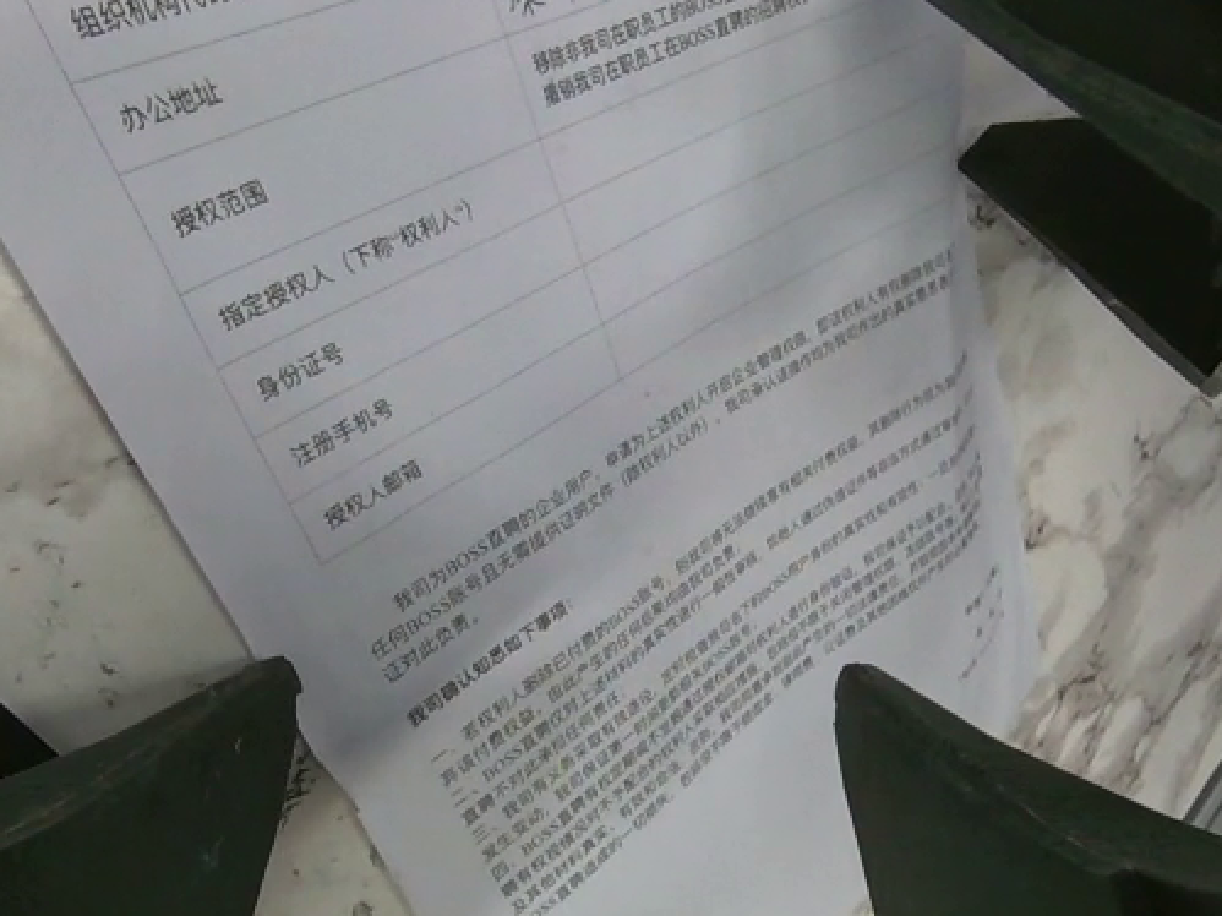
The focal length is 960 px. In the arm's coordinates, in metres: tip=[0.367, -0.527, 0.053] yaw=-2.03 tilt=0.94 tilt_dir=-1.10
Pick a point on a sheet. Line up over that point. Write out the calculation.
Sheet: at (517, 314)
Spot straight below the gripper: (463, 649)
Error right in the picture: about 0.011 m
Error up in the picture: about 0.059 m
Picture right, in the arm's axes = (cos(yaw), sin(yaw)) = (cos(-2.03), sin(-2.03)) = (-0.443, -0.896)
Picture up, in the arm's axes = (-sin(yaw), cos(yaw)) = (0.896, -0.443)
Move = error right * picture right + error up * picture up = 0.011 * (-0.443, -0.896) + 0.059 * (0.896, -0.443) = (0.048, -0.036) m
Goal = tip + move = (0.367, -0.527) + (0.048, -0.036) = (0.415, -0.563) m
Distance to move = sqrt(0.048^2 + (-0.036)^2) = 0.060 m
Already lined up (within 0.02 m)? 0.060 >= 0.02, so no
